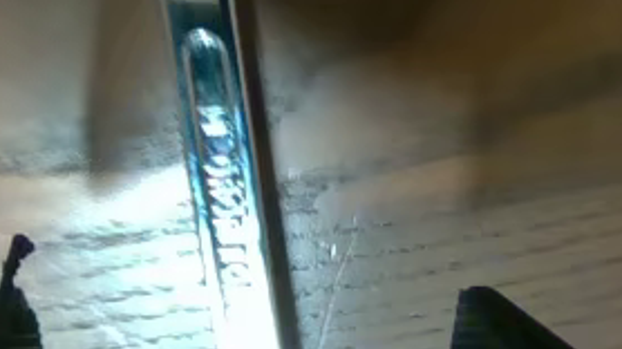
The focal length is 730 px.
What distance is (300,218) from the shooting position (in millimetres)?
115

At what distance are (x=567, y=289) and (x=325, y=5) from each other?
2.39 inches

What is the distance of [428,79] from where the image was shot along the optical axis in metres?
0.104

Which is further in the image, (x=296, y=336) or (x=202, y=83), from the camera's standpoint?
(x=296, y=336)

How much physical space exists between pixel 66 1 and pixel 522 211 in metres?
0.074

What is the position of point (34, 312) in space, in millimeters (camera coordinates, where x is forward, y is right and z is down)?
(124, -47, 24)

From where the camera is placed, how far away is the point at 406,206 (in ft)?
0.375

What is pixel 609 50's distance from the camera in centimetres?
10.2

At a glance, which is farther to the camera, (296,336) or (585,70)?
(296,336)

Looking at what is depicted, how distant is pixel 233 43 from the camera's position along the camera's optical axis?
0.098 meters

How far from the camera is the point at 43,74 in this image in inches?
4.05

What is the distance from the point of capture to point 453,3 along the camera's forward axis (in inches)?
3.87

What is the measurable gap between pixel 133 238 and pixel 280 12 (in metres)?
0.045

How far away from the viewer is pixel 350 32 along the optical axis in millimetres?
100

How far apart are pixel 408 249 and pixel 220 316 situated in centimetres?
3.2

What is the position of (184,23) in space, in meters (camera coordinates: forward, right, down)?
(0.096, -0.017, -0.020)

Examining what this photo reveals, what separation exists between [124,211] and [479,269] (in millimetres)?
57

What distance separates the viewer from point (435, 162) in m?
0.110

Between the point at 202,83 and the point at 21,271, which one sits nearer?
the point at 202,83

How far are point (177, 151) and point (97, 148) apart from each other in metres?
0.012

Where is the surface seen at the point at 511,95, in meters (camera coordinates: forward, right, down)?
(0.105, 0.028, -0.011)
